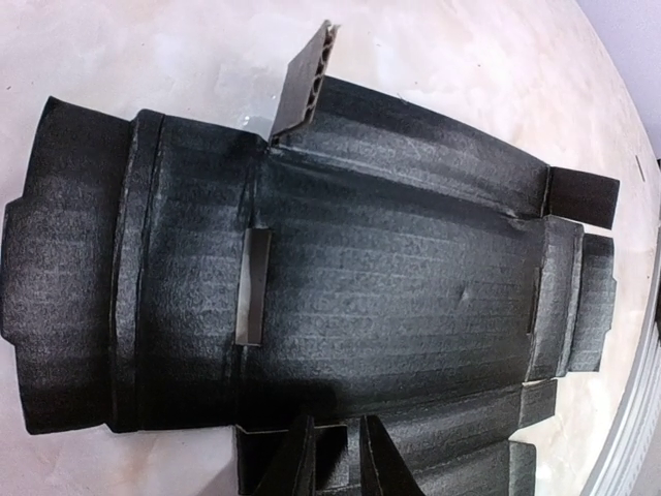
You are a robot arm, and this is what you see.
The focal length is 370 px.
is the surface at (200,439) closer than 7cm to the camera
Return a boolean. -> false
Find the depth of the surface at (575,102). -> Maybe 21.8cm.
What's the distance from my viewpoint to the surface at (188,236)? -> I'd estimate 8.2cm.
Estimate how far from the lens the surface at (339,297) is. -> About 10.0cm.
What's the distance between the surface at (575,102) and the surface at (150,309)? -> I get 29.5cm.
